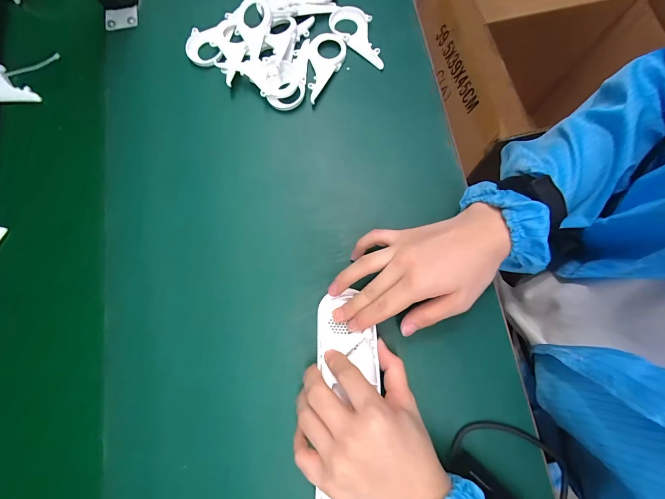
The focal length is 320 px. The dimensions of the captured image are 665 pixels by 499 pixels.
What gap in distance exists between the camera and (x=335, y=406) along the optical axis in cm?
23.1

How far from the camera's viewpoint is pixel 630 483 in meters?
0.194

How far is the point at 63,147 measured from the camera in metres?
0.392

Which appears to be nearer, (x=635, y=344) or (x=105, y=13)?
(x=635, y=344)

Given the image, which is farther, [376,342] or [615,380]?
[376,342]

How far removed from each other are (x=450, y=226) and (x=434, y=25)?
0.527 metres

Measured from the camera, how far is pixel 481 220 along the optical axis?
0.277 meters

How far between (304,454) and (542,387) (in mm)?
202

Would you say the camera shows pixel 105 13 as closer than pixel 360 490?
No

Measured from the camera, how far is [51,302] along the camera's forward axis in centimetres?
41.1

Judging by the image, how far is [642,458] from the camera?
7.48 inches

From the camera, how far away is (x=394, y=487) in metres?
0.217

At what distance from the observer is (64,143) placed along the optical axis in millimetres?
391

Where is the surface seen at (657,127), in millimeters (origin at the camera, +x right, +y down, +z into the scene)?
(260, -98, 260)

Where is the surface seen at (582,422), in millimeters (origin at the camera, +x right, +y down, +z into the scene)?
(175, 121, 227)

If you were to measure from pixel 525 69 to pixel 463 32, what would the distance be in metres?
0.559

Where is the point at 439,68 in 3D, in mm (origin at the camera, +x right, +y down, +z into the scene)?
(211, -356, 633)

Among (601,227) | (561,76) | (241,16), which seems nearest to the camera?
(601,227)

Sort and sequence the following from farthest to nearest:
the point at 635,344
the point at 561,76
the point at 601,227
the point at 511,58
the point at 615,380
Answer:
the point at 561,76
the point at 511,58
the point at 601,227
the point at 635,344
the point at 615,380

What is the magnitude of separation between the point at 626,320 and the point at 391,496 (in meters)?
0.210

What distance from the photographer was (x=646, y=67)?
270 mm

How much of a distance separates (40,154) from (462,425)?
0.559 metres

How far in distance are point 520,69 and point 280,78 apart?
0.919 meters
